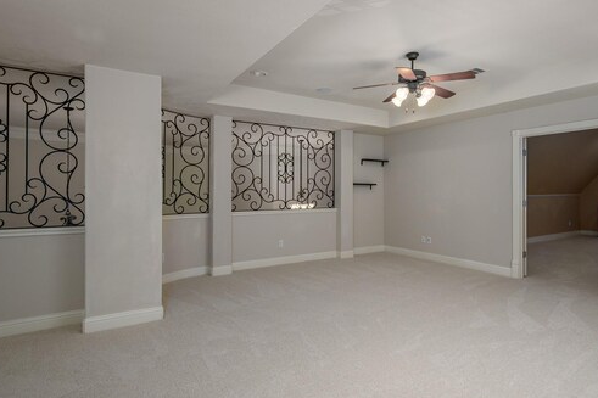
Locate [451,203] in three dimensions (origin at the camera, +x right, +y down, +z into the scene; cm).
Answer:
(251, 7, 591)

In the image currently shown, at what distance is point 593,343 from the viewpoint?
2.94m

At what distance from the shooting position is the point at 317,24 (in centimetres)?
298

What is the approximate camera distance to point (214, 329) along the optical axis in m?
3.45

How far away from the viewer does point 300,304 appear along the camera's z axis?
4.08 meters

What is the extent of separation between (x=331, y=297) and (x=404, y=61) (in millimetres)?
2772

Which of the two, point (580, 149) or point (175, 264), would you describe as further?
point (580, 149)

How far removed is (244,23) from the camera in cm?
245

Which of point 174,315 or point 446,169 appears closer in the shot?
point 174,315

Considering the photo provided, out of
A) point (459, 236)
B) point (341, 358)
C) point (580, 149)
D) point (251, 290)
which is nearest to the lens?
point (341, 358)

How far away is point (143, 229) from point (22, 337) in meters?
1.32

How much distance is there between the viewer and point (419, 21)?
9.54 ft

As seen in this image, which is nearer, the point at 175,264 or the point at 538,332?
the point at 538,332

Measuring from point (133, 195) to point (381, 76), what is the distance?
308cm

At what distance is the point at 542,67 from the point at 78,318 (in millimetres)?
5658

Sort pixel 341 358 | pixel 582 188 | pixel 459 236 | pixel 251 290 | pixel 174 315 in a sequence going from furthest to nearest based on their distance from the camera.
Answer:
pixel 582 188 > pixel 459 236 > pixel 251 290 > pixel 174 315 > pixel 341 358

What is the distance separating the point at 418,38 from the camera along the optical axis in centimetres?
323

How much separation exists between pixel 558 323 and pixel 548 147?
4.88 meters

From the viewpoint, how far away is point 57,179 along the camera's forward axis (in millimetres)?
7763

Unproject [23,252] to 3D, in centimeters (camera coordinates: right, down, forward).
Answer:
(-254, 49, 352)

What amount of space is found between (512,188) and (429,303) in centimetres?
231

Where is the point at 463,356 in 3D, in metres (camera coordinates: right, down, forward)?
(1.26, 1.20, 2.80)

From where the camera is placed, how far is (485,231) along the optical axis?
5445 mm
